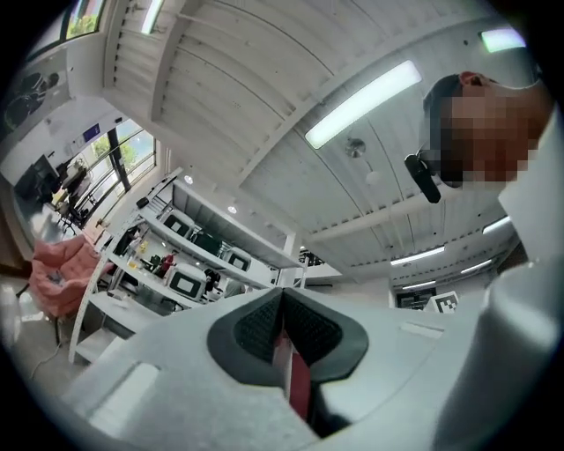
What is the distance between the surface at (x=191, y=274) and the surface at (x=311, y=183), measured point to point?
a: 6.4 ft
b: 13.7 ft
=> a: 6.4 ft
Report the depth value at the surface at (x=247, y=233).
a: 1.4 ft
b: 4.9 ft
c: 2.6 ft
=> b: 4.9 ft
What's the range from the camera to the surface at (x=177, y=118)?
a: 4.9 ft
b: 40.8 ft
c: 10.0 ft
d: 20.2 ft
=> a: 4.9 ft
Work out how far the surface at (x=191, y=274) is from the camera's viewpoint.
a: 1.5 ft
b: 3.2 ft
c: 0.7 ft
d: 6.6 ft
=> b: 3.2 ft
How far is it from the surface at (x=177, y=118) over to the surface at (x=231, y=169)?
a: 4.3 ft
b: 8.2 ft
c: 1.2 ft
d: 2.3 ft
=> a: 4.3 ft
Depth reading at the surface at (x=231, y=169)?
a: 7.2 ft
b: 4.8 ft
=> a: 7.2 ft
Is the surface at (x=295, y=156) in excess of 8 ft from the lens?
a: No
b: Yes
=> a: No
